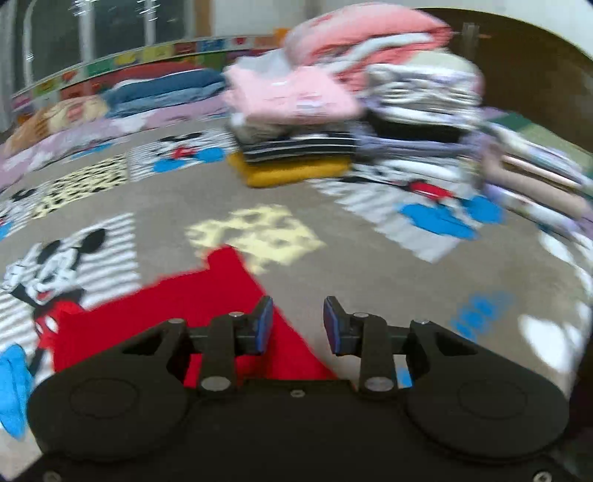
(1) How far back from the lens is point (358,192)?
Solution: ~44.3cm
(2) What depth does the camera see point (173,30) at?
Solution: ~115.5cm
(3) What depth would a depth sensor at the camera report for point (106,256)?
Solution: ~30.9cm
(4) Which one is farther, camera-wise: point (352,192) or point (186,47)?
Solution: point (186,47)
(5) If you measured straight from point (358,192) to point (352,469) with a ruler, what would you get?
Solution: ~43.2cm
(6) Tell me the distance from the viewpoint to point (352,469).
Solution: ~3.7cm
